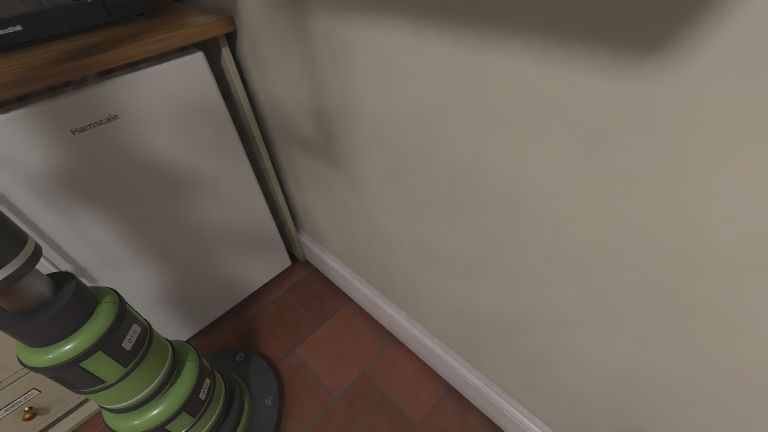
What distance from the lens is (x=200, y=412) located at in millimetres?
807

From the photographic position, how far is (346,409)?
100.2 centimetres

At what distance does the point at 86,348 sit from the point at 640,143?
0.832m

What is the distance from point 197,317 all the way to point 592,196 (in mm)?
1191

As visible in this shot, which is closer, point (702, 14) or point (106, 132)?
point (702, 14)

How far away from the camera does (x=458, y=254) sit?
67.5 centimetres

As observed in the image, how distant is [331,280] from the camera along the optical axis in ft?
4.392

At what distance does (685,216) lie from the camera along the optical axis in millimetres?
353

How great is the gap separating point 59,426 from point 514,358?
4.275 ft

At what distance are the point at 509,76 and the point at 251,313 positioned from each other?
1.185 metres

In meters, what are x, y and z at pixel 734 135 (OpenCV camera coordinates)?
(0.298, -0.068, 0.293)

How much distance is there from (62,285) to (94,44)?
19.65 inches

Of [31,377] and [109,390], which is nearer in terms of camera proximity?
[109,390]

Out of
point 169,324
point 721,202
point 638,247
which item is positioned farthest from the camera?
point 169,324

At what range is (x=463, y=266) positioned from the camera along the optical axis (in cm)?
68.5

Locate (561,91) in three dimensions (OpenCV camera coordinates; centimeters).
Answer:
(19.2, -13.5, 37.3)

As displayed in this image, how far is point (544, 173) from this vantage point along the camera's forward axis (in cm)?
44.2

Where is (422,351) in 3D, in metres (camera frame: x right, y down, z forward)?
(0.117, 0.412, 1.048)

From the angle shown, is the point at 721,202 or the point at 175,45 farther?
the point at 175,45

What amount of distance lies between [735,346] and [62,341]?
0.931m

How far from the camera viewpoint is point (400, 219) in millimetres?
760

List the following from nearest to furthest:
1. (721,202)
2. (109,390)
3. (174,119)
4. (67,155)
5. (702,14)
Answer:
(702,14)
(721,202)
(109,390)
(67,155)
(174,119)

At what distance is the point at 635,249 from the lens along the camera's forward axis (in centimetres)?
41.1
